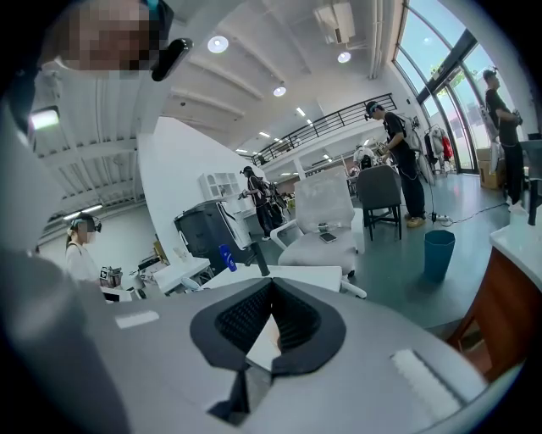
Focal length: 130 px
From where this photo was taken, how far away is the spot at pixel <322, 130>? Roughly is fine.
Answer: 4.7 m.
What is the distance between the camera and the spot at pixel <289, 122>? Roughly is fine.
Answer: 6.3 m.
Please tell me whether the spot at pixel <220, 153> or the spot at pixel <268, 121> is farther from the camera.
Answer: The spot at pixel <268, 121>.
Give me the direct distance from the spot at pixel <289, 122> to the spot at pixel <268, 121>. Roughly is fine.
Answer: 1.3 m.
For this image, determine the depth of the spot at pixel <188, 133>. Roughly is fine.
Answer: 2.5 m.
Which object lies further away from the lens, the spot at pixel <351, 125> or the spot at pixel <236, 209>?
Answer: The spot at pixel <351, 125>.
